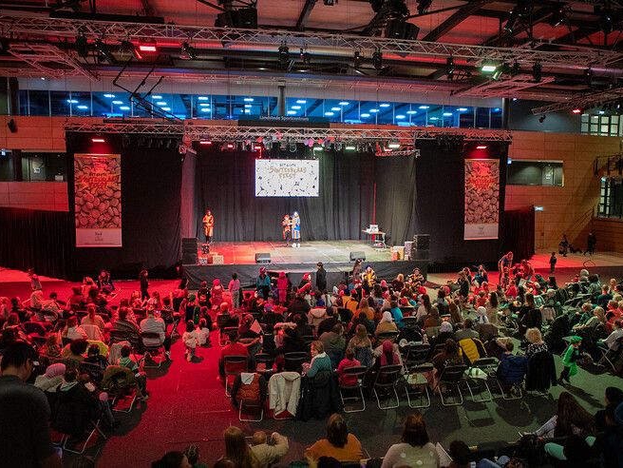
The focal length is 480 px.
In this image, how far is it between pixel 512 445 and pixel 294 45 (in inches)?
411

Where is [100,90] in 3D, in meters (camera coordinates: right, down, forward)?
(-8.75, -5.92, 20.04)

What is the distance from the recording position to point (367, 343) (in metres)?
7.45

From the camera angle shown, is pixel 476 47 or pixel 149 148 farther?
pixel 149 148

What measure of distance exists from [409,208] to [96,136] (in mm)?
12071

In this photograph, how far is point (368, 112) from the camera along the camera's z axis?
2235 centimetres

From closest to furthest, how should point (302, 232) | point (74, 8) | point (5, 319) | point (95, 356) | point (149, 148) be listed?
point (95, 356) → point (5, 319) → point (74, 8) → point (149, 148) → point (302, 232)

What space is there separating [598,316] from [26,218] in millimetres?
18515

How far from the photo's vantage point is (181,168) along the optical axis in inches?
688

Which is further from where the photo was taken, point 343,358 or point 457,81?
point 457,81

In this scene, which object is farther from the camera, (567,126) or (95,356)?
(567,126)

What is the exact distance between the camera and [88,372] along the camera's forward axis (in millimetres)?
6923

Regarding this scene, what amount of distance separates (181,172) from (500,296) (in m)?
11.5

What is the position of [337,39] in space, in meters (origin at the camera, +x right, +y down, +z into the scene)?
(0.64, -4.75, 11.77)

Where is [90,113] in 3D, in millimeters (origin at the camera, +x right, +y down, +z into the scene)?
(-9308, -5066, 20407)

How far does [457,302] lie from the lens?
10827 millimetres

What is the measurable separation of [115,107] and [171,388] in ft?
52.7

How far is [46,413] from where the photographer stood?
267 cm

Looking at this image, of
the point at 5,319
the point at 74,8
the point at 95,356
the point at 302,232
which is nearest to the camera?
the point at 95,356

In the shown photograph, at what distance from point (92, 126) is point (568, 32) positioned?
52.5 ft

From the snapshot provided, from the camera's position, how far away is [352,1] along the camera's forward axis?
12849 mm

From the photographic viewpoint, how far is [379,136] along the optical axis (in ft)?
59.1

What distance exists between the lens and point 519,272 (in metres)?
13.8
